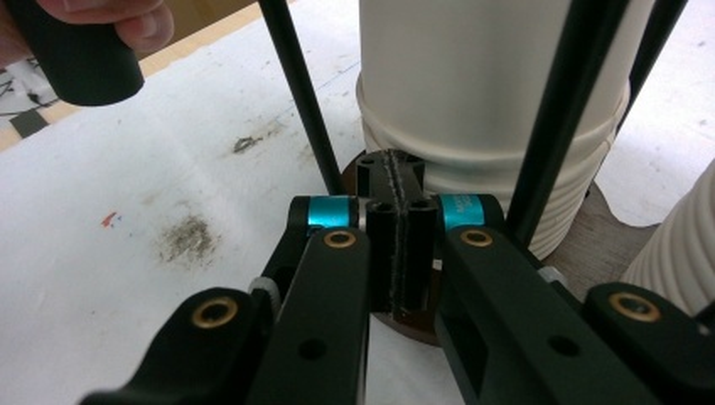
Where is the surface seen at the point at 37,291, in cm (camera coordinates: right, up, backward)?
(-14.5, -4.0, -16.5)

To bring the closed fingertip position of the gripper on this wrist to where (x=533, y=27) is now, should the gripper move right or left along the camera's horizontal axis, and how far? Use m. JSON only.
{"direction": "right", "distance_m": 0.024}

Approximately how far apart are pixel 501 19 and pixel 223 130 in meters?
0.189

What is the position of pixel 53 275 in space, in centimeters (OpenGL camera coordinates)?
(-14.2, -3.4, -16.9)

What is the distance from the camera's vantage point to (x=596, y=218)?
5.71 inches

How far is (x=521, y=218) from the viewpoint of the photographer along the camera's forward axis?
6.8 cm

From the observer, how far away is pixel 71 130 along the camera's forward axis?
0.820 ft

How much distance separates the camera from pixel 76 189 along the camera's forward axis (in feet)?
0.682

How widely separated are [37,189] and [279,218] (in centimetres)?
15.8

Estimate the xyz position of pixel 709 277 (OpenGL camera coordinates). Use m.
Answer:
(0.066, -0.014, -0.068)

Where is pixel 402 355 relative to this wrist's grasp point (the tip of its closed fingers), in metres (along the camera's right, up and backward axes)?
(0.006, -0.045, -0.011)

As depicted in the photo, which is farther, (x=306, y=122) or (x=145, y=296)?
(x=145, y=296)

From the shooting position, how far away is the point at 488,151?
0.089 metres

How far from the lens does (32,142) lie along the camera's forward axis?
248mm

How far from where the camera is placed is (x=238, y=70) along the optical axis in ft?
0.881

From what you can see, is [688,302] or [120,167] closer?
[688,302]

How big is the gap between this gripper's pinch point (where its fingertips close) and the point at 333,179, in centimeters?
2.2

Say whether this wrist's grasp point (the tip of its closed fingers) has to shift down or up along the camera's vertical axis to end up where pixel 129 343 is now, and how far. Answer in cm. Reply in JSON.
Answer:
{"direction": "down", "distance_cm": 4.8}

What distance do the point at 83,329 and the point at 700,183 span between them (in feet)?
0.678

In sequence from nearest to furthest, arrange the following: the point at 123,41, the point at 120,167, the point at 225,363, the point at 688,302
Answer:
the point at 225,363
the point at 688,302
the point at 123,41
the point at 120,167

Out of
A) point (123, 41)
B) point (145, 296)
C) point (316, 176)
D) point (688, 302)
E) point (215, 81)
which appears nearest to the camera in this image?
point (688, 302)

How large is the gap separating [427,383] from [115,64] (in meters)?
0.133

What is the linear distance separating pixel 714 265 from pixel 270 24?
0.338 ft

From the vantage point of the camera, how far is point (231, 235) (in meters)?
0.168

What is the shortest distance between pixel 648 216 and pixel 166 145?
246 mm

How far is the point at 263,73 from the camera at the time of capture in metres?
0.259

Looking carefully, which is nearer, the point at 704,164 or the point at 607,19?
the point at 607,19
